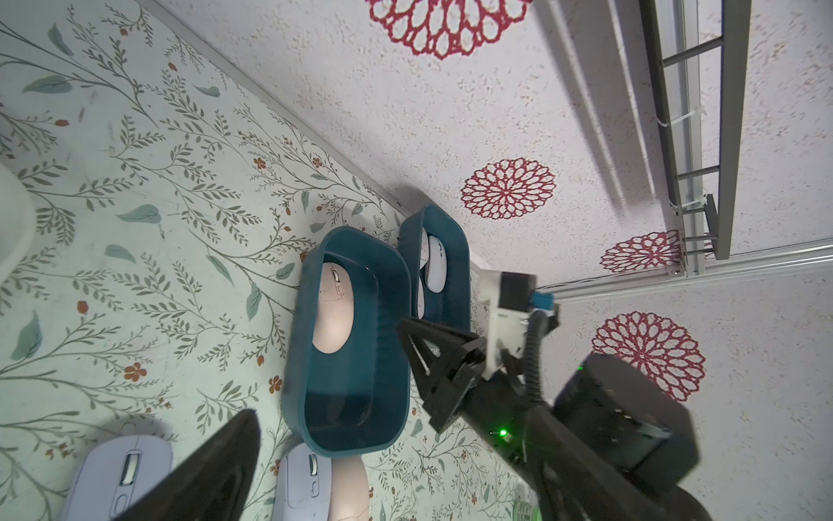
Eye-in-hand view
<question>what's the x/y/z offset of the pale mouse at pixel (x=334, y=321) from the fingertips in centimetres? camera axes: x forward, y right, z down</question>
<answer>(26.4, -7.7, 2.2)</answer>
